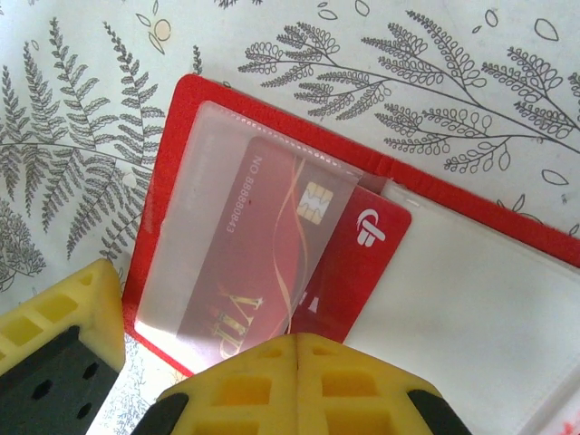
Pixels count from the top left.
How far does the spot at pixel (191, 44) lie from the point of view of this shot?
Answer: 12.4 cm
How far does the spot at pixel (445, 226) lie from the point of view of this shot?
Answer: 10.2 cm
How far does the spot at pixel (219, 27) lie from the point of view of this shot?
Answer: 11.9 cm
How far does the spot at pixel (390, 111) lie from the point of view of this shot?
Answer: 10.4 cm
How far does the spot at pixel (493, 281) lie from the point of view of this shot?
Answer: 10.0 cm
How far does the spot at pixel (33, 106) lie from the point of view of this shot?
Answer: 15.7 cm
